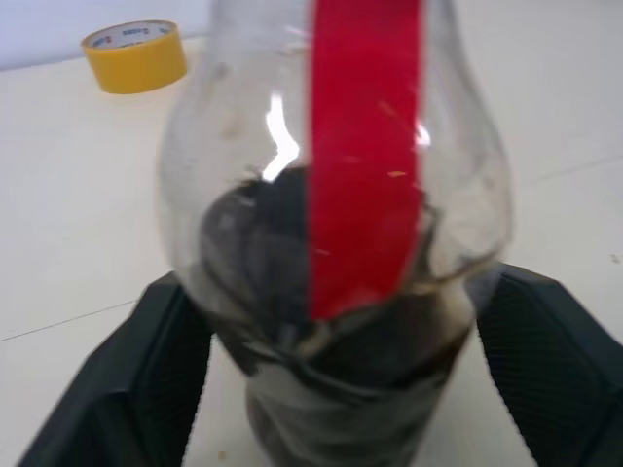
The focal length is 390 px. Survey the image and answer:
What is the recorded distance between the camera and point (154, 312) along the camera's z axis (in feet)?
0.227

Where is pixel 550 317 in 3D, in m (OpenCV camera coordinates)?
(0.043, 0.015, 0.069)

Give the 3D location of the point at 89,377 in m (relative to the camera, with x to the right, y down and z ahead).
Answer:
(-0.035, 0.022, 0.060)

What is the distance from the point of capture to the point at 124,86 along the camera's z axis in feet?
1.148

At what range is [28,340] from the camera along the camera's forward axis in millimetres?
160

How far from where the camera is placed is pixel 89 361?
0.062 m

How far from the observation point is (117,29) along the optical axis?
0.379 meters

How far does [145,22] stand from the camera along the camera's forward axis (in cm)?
38.1

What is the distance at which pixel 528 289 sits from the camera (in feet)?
0.250

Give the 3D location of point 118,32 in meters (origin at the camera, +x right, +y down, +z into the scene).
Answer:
(-0.190, -0.202, 0.376)

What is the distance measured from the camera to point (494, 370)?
3.32 inches

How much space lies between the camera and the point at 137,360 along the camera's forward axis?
2.38 inches
